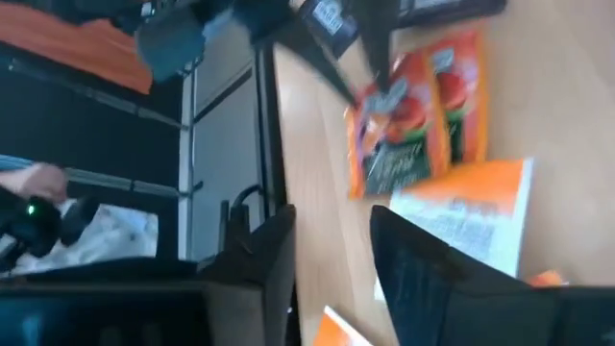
> Is the distance from the camera to the red-and-green sachet at (413,120) smaller than the distance from the camera to point (185,176)? Answer yes or no.
Yes.
> Can you tell if point (376,154) is more than 10 centimetres away from the camera? Answer yes or no.
Yes.
> The red-and-green sachet at (413,120) is how far from point (116,145), in centimeters? A rough figure will do.
217
> Depth reading at point (455,27), in centimeters? A rough figure will do.
18
> Compute the depth of point (116,99) in camera coordinates. (in centimeters) A rough figure will do.
203
